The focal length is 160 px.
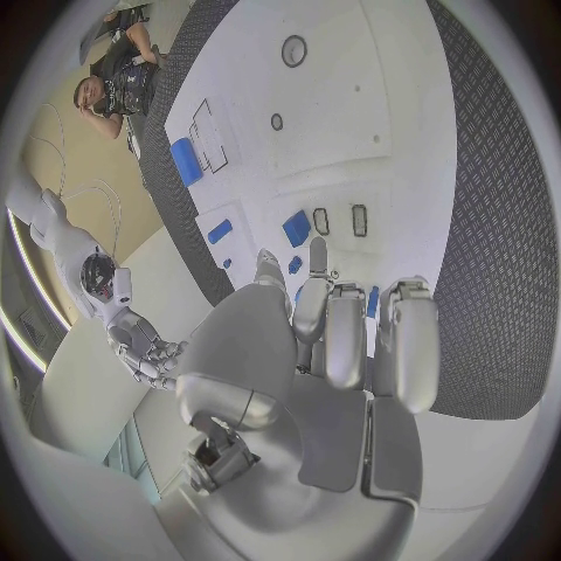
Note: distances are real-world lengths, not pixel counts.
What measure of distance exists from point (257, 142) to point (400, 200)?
14.3 centimetres

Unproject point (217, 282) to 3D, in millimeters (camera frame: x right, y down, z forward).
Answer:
(-189, -1, 429)

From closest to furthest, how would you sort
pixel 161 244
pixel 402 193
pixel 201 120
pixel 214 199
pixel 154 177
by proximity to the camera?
pixel 402 193 → pixel 201 120 → pixel 214 199 → pixel 154 177 → pixel 161 244

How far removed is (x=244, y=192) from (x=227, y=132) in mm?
65

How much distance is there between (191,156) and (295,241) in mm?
201

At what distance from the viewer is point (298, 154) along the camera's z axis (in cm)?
12.2

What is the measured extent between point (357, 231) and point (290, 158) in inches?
3.16

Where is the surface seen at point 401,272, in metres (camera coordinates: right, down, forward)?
(0.114, -0.008, 0.129)

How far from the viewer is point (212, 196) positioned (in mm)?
235

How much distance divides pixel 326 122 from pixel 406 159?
6.3cm

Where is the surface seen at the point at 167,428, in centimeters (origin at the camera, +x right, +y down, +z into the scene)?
(-87.0, 87.2, 80.8)

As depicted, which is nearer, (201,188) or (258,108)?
(258,108)

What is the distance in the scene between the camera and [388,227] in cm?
11.2

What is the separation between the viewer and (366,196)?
10.9 centimetres

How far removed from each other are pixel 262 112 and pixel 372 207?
0.12 meters

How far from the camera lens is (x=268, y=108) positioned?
109mm

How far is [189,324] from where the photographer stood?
4.547 ft

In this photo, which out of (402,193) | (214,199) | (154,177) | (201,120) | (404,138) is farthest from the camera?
(154,177)

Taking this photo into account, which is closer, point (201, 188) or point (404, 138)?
point (404, 138)

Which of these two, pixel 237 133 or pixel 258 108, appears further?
pixel 237 133

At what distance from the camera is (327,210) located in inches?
5.34

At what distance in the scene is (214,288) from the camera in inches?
18.62

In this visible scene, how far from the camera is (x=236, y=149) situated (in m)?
0.16
